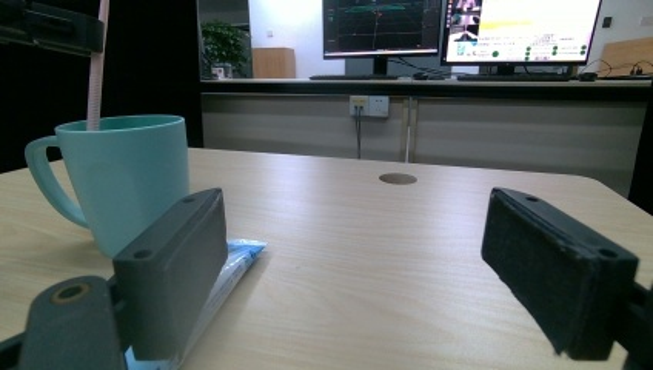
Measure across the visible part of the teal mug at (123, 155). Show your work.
Actual span ≈ 11.6 cm
Opposite edges: (58, 210), (172, 115)
Span in pixels = √((172 - 58)² + (210 - 115)²) = 148 px
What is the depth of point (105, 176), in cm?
22.9
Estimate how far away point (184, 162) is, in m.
0.26
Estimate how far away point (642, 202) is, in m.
0.92
